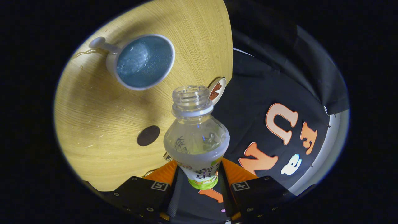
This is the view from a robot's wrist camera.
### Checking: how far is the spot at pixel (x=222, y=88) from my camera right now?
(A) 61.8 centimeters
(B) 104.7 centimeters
(A)

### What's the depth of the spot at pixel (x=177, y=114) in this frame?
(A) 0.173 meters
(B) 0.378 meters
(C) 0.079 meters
(C)

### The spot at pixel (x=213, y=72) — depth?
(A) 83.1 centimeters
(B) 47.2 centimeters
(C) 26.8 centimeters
(B)

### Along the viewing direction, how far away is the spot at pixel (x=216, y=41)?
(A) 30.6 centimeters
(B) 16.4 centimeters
(A)

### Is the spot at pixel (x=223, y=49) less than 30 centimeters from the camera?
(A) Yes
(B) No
(B)

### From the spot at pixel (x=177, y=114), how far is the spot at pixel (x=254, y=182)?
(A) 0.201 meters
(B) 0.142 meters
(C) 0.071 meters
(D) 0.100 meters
(D)

